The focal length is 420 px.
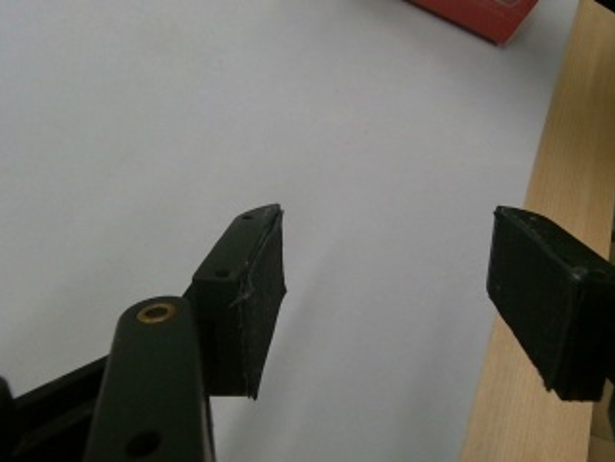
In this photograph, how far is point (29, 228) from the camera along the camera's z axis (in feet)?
0.553

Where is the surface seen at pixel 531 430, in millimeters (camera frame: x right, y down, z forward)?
(106, 94, 187)

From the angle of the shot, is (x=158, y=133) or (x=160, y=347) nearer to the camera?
(x=160, y=347)

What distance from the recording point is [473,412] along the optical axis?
184 millimetres

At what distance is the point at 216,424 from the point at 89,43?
18.2 cm

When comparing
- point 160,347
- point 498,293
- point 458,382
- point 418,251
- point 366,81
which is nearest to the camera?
point 160,347

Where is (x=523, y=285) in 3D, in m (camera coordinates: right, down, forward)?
(0.047, 0.012, 0.086)

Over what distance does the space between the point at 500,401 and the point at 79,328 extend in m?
0.182

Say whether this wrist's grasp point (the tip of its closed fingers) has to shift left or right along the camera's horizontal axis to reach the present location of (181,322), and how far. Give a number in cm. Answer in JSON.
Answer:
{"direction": "left", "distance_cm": 4.1}

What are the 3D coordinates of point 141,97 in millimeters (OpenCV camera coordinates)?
(-77, -62, 201)

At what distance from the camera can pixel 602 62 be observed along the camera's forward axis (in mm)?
316

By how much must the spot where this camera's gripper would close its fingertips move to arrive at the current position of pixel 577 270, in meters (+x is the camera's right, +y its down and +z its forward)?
(0.027, 0.001, -0.041)

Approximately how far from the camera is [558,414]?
7.60 inches

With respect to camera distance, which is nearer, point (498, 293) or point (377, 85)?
point (498, 293)

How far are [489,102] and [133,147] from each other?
0.203 m

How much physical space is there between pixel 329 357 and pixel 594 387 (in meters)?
0.110

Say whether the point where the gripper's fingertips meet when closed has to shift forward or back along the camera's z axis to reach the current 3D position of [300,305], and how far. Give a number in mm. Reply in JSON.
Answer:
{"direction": "forward", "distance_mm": 67}

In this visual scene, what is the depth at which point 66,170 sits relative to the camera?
0.591 feet

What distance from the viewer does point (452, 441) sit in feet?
0.552

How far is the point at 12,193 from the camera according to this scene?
0.172 metres

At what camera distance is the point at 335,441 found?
0.525 ft

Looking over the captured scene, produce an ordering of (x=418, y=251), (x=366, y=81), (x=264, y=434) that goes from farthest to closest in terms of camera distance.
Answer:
(x=366, y=81), (x=418, y=251), (x=264, y=434)

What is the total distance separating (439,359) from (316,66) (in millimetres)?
166

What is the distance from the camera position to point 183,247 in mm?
177

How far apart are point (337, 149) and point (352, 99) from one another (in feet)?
0.116

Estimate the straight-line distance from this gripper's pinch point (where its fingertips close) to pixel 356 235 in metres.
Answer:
0.085
